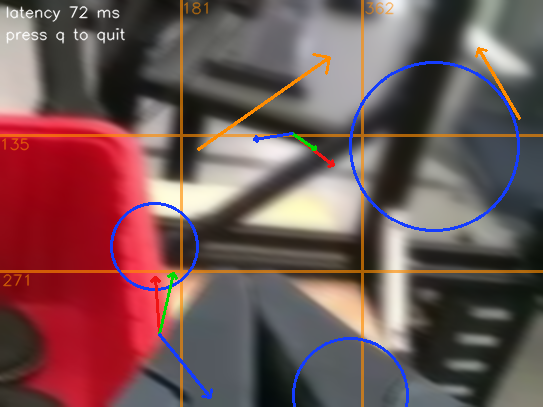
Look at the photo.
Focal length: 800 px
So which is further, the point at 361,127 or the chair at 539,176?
the chair at 539,176
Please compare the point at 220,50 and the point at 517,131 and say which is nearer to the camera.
the point at 220,50
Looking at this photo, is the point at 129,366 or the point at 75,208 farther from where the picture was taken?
the point at 75,208
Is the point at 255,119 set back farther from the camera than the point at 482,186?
no
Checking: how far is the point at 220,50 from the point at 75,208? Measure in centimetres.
63.5 cm
